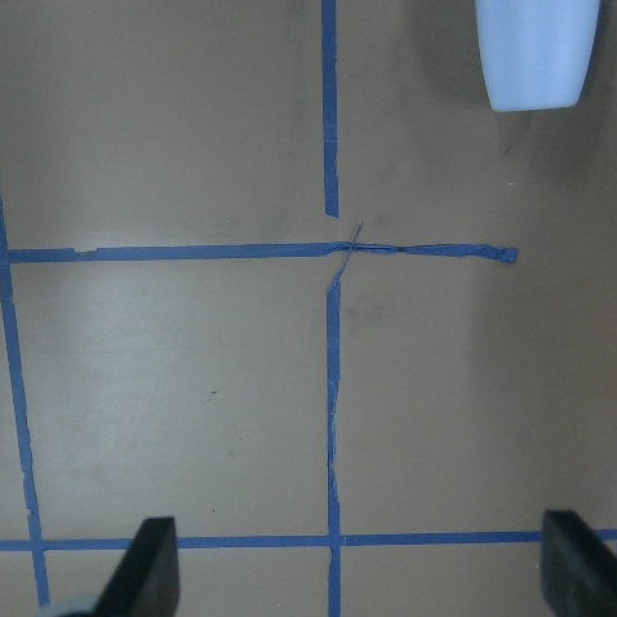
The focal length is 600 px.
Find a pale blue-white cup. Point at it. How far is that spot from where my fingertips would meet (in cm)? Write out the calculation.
Where the fingertips would meet: pixel (355, 527), depth ≈ 16.0 cm
Pale blue-white cup: pixel (536, 41), depth ≈ 35.5 cm
Forward = object depth - fingertip depth = 35.5 - 16.0 = 19.5 cm
Right of the fingertips ≈ 12.2 cm
Down from the fingertips ≈ -21.8 cm
Straight-line distance = sqrt(forward^2 + right^2 + down^2) = sqrt(19.5^2 + 12.2^2 + (-21.8)^2) = 31.7 cm
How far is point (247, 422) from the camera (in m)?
0.468
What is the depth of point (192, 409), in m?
0.466
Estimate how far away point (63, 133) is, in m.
0.424
